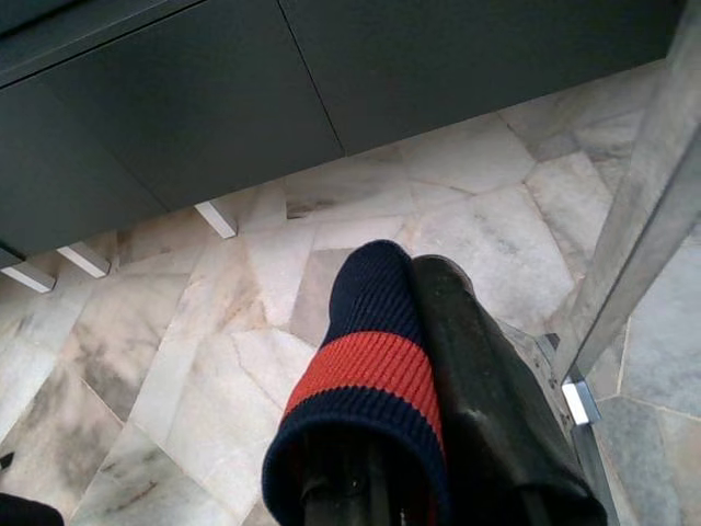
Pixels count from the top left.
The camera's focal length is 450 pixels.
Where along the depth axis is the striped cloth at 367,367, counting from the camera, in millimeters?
58 mm
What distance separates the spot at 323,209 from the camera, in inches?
41.3 in
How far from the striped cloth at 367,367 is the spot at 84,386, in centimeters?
115.0 cm
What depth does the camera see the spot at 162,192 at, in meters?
0.848 m
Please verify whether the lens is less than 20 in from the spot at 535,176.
nope
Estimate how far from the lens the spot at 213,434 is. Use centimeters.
83.3 cm
